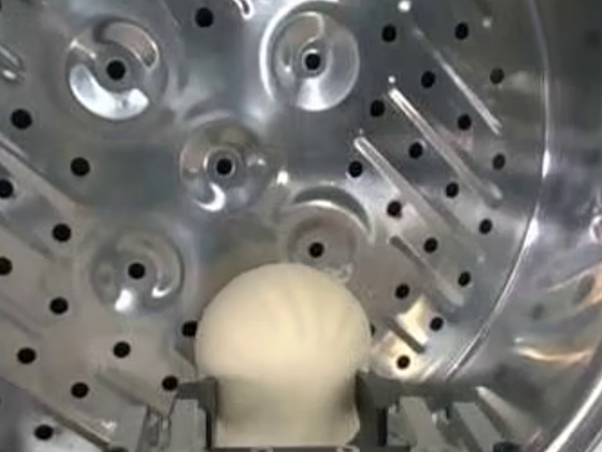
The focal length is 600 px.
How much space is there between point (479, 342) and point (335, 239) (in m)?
0.085

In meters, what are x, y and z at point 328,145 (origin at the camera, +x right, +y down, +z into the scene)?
(0.010, -0.030, 0.231)

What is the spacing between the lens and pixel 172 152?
21.4 cm

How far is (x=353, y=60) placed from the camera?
230mm

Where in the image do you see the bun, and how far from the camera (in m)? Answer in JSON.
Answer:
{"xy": [281, 335], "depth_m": 0.221}

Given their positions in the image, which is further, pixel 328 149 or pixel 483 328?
pixel 483 328

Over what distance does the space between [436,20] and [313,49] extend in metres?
0.052

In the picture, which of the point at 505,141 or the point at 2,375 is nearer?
the point at 2,375

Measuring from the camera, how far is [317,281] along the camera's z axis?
9.20 inches

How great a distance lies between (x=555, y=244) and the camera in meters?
0.256

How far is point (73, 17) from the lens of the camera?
19.6 cm

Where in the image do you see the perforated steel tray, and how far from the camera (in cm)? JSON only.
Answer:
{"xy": [44, 185], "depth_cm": 20.3}

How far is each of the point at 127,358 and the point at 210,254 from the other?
2.04 inches

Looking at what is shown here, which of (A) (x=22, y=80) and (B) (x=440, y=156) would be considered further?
(B) (x=440, y=156)

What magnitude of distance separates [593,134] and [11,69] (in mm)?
215

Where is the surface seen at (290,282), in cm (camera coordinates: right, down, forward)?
(-0.5, 2.2, 23.1)

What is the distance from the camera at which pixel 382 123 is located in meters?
0.239

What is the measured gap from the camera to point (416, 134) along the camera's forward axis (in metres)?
0.246

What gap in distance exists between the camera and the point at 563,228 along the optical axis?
25.5 cm
